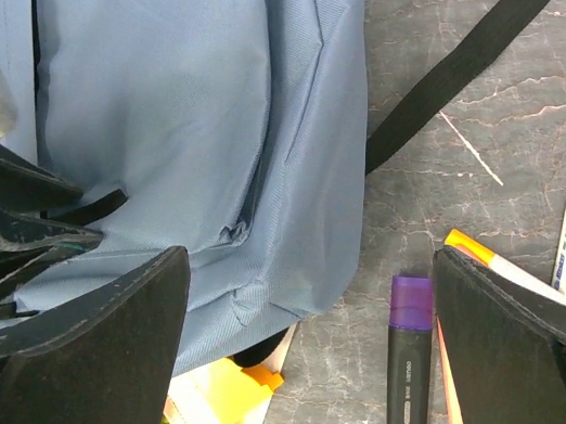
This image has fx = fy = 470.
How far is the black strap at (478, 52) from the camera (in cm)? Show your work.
Physical size: about 2.5 cm
Edge pixels: (464, 39), (490, 63)
Size in pixels = sqrt((490 - 464)^2 + (63 - 39)^2) = 35 px
Distance = focal length * physical size / size in pixels = 470 * 2.5 / 35 = 33.6 cm
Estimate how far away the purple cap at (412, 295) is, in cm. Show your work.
Physical size: about 3.2 cm
Edge pixels: (410, 328), (414, 277)
Size in pixels = sqrt((414 - 410)^2 + (328 - 277)^2) = 51 px
Distance = focal length * physical size / size in pixels = 470 * 3.2 / 51 = 29.5 cm
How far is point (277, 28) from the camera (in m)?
0.255
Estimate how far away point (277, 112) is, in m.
0.249
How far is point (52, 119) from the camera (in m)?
0.275
